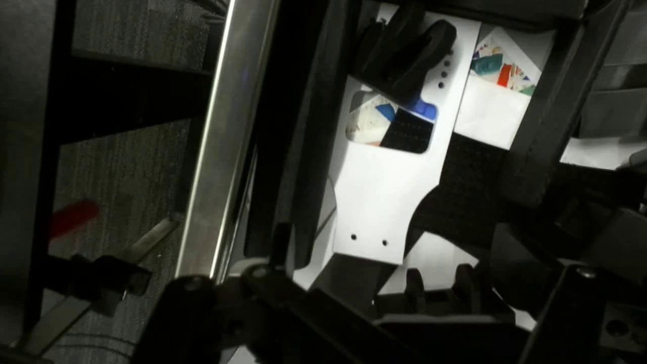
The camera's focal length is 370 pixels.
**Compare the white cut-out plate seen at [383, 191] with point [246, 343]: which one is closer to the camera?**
point [246, 343]

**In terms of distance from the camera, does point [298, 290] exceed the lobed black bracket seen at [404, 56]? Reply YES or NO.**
NO

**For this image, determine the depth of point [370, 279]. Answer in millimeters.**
243 millimeters

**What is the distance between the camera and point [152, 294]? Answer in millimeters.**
1026 millimeters

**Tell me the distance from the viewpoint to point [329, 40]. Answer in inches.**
6.9 inches

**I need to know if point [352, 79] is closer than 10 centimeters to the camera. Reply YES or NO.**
NO

